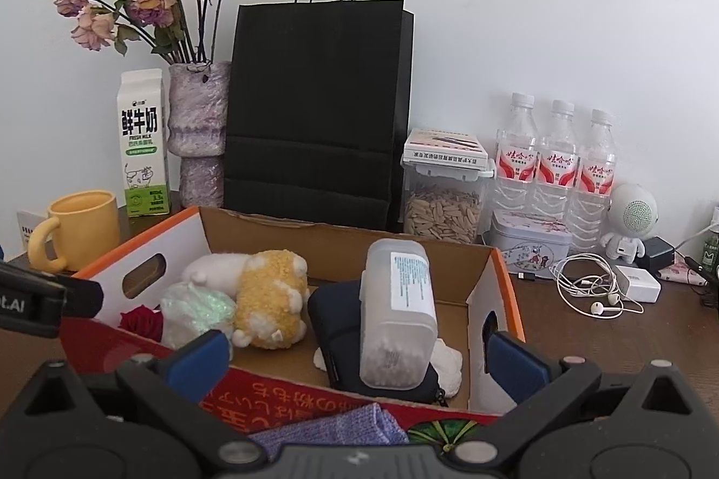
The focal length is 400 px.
compared to the plush toy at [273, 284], the white container at [531, 245] is more to the right in this shot.
Vertical direction of the white container at [531, 245] from the lilac cloth pouch in the frame: up
direction to move the white container at [531, 245] to reach the lilac cloth pouch, left or right: left
